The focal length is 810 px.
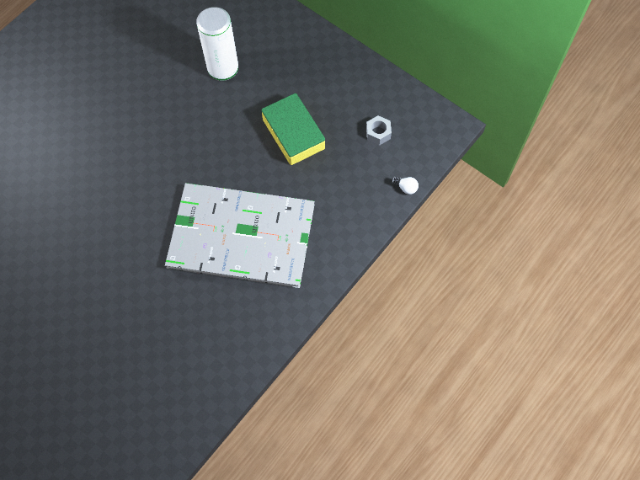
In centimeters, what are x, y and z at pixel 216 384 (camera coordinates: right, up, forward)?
(-14.9, -20.9, 117.0)

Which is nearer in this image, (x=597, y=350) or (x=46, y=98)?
(x=46, y=98)

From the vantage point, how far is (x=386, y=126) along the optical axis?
1314mm

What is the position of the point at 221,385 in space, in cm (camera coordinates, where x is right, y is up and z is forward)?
(-14.3, -21.0, 117.0)

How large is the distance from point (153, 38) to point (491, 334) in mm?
997

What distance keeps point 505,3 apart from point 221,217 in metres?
0.678

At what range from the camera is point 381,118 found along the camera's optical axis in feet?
4.315

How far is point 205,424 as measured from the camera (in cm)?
114.8

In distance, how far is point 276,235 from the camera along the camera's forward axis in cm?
124.5

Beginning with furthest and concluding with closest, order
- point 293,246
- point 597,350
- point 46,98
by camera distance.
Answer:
1. point 597,350
2. point 46,98
3. point 293,246

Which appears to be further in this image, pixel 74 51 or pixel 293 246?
pixel 74 51

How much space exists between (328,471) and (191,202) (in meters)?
0.764

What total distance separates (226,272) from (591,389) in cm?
99.1

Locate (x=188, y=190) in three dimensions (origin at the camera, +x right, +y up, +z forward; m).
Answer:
(-0.208, 0.078, 1.276)

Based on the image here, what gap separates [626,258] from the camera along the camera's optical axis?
75.85 inches

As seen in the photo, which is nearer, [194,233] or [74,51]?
[194,233]

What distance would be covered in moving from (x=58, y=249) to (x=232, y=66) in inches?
16.10

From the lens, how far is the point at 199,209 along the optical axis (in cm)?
126.3

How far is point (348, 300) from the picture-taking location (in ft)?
6.205

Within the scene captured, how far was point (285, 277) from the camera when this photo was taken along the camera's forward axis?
3.998ft

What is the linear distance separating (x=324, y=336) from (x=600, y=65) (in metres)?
1.039

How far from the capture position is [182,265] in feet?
4.026

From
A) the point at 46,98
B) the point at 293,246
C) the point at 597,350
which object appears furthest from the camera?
the point at 597,350
